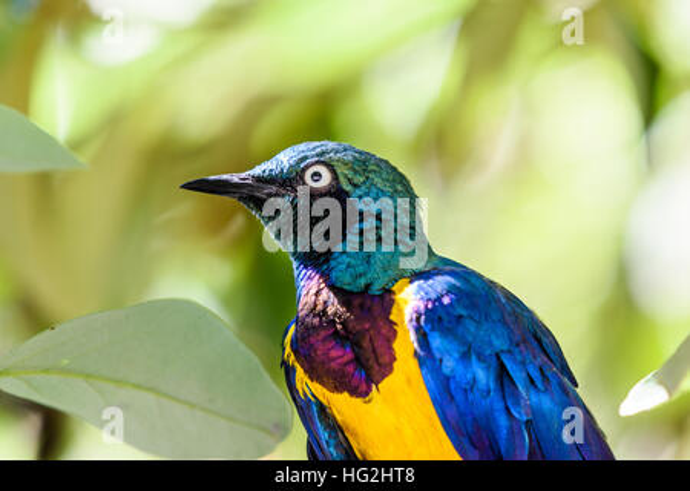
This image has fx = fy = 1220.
Operator: Estimate, in the real 3D scene, the distance from point x=591, y=264 to the bird seen at x=402, y=326. In m, please. Number only.
Robot: 0.100
Operator: So how far is point x=272, y=342 from point x=246, y=362, in m? Number only.
Robot: 0.146
Operator: How far from the camera would you say the bird seen at x=402, y=326 is, in m? Number only.
Robot: 0.244
Operator: Seen from the camera, which is farther off, point x=246, y=362 or point x=272, y=342?
Robot: point x=272, y=342
Operator: depth of point x=522, y=257
In m, please. Number only.
Robot: 0.330
Operator: Need depth of point x=591, y=264 from the camera. In m, please. Number only.
Robot: 0.327
